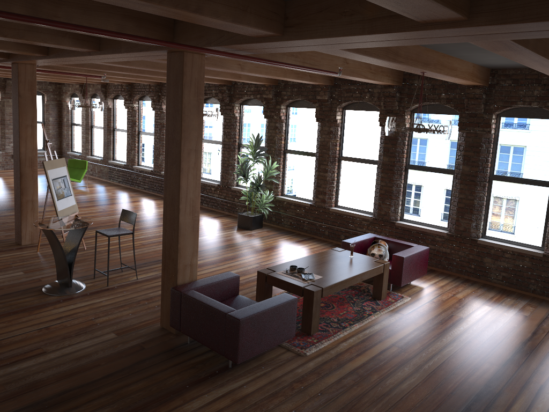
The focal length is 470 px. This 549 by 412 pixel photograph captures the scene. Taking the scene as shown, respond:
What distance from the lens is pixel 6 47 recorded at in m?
6.28

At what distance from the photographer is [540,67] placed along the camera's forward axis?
4781 millimetres

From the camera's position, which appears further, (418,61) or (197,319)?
(418,61)

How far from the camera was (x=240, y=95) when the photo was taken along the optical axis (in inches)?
437

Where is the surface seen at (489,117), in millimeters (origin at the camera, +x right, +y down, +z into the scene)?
(3362, -1043, 7418)

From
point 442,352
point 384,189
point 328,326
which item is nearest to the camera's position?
point 442,352

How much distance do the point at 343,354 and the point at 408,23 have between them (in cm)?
351

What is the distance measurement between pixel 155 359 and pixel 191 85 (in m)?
2.83

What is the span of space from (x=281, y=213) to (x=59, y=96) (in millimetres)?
11224

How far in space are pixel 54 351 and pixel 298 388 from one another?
2491mm

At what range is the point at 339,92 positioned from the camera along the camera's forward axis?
924 centimetres

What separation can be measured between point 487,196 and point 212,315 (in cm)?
520

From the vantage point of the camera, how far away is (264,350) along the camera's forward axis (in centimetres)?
473

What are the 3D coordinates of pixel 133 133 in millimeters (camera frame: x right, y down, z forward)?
(-4262, -1535, 14382)

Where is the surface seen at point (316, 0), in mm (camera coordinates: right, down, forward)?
(316, -1378, 3564)

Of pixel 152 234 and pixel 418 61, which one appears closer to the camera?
pixel 418 61

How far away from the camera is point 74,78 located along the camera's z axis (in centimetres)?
1287

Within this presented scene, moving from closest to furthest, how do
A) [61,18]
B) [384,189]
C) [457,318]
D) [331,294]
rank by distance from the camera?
[61,18]
[457,318]
[331,294]
[384,189]

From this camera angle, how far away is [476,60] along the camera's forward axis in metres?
6.50

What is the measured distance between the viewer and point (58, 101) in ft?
57.0

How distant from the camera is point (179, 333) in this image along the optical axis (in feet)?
17.5

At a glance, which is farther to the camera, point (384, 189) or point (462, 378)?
point (384, 189)

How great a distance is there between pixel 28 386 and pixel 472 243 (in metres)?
6.54
